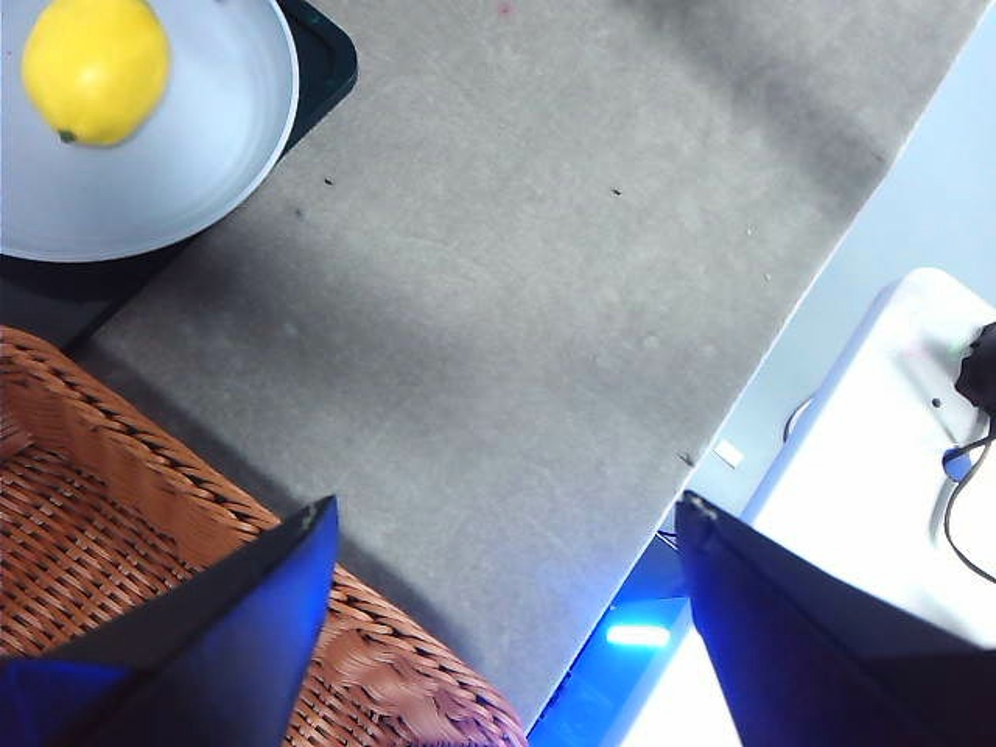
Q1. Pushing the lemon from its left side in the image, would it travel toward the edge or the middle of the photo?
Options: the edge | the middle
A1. the middle

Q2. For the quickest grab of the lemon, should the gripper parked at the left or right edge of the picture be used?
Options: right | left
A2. left

